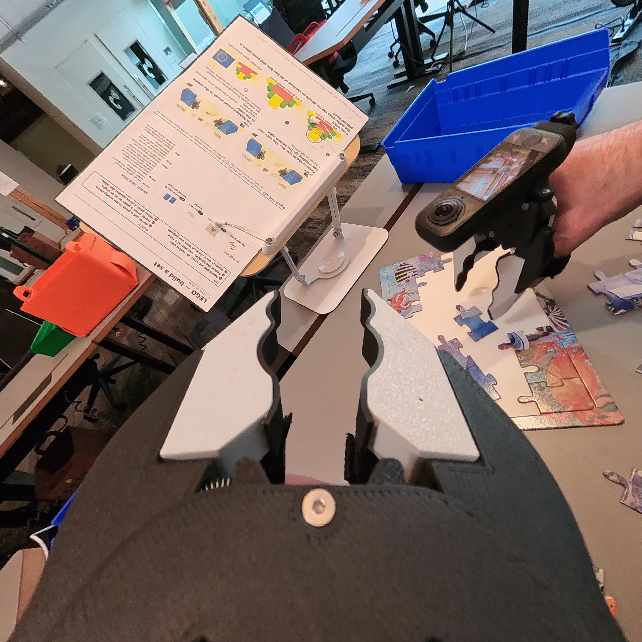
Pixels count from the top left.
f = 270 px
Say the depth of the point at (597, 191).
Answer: 21.5 cm
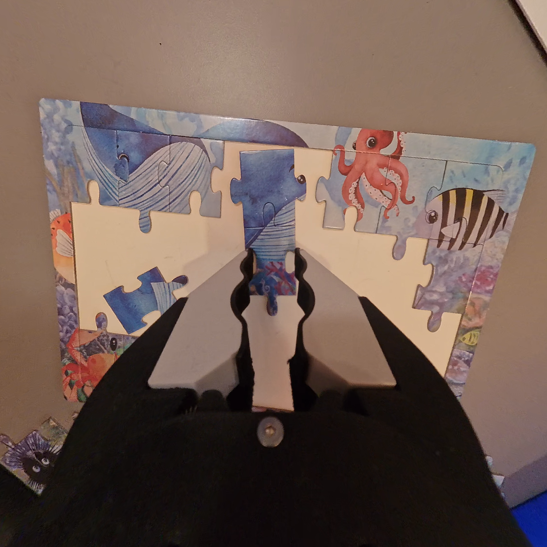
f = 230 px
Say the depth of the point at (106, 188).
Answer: 15.3 cm
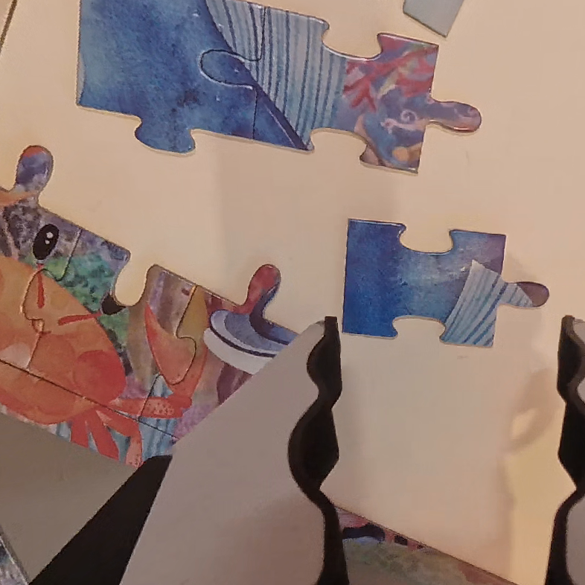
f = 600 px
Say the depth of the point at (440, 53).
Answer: 17.3 cm
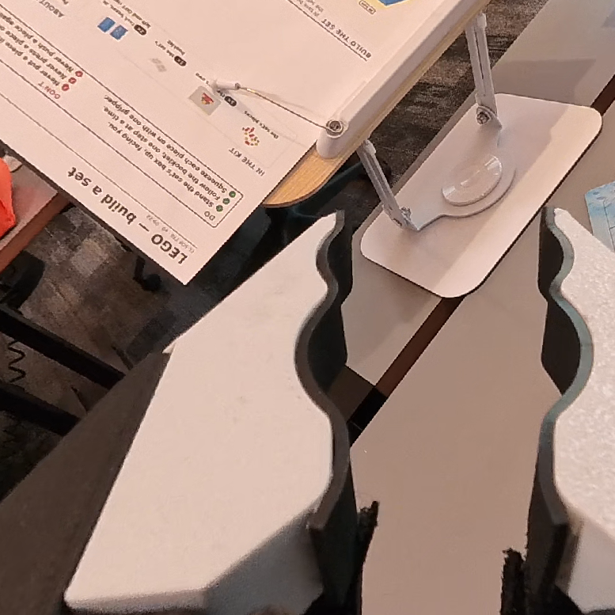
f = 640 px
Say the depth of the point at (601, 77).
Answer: 55.6 cm
